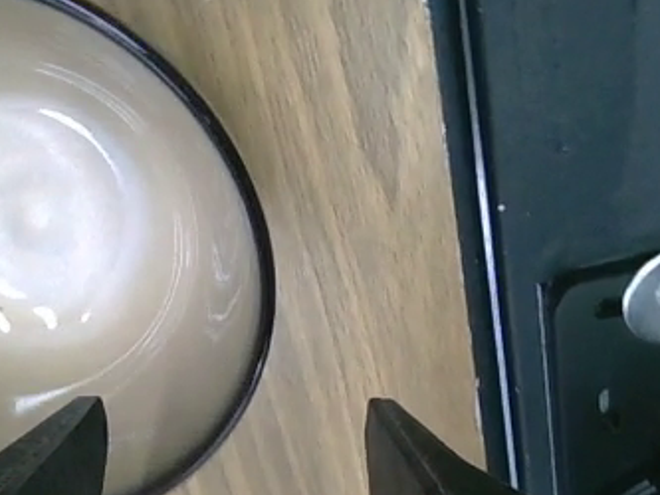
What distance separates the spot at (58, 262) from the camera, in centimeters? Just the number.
21.1
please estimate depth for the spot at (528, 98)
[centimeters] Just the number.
21.2
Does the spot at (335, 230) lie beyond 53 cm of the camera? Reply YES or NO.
NO
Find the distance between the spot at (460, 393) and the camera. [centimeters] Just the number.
24.2
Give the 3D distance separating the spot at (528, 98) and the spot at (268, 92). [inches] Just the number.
2.7
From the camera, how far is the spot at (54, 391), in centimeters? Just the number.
21.2
